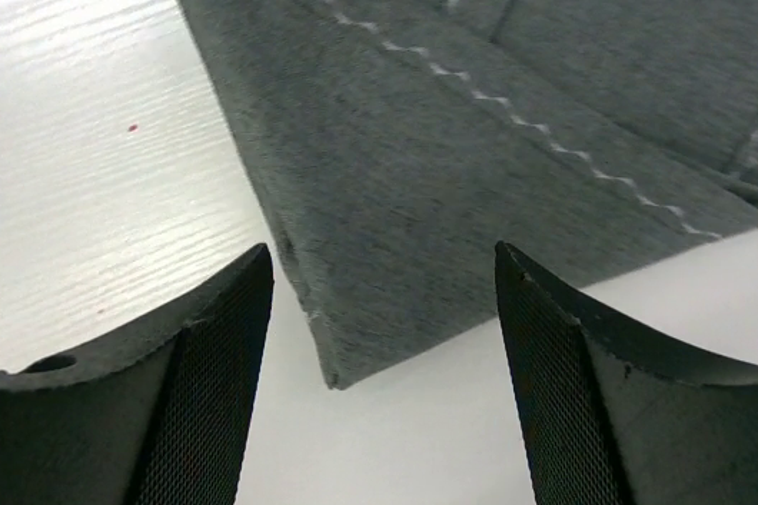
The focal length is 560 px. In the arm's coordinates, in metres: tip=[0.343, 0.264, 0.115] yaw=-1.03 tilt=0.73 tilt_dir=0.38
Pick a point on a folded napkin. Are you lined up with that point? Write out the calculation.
Folded napkin: pixel (505, 77)
Spot straight below the gripper: (354, 201)
Error right in the picture ≈ 0.067 m
Error up in the picture ≈ 0.050 m
Picture right, in the arm's axes = (cos(yaw), sin(yaw)) = (cos(-1.03), sin(-1.03)) = (0.515, -0.857)
Picture up, in the arm's axes = (-sin(yaw), cos(yaw)) = (0.857, 0.515)
Move = error right × picture right + error up × picture up = 0.067 × (0.515, -0.857) + 0.050 × (0.857, 0.515) = (0.077, -0.032) m
Target = tip + move = (0.343, 0.264) + (0.077, -0.032) = (0.420, 0.232) m
Distance to move = √(0.077² + (-0.032)²) = 0.083 m
Lined up (within 0.02 m)? 0.083 ≥ 0.02, so no
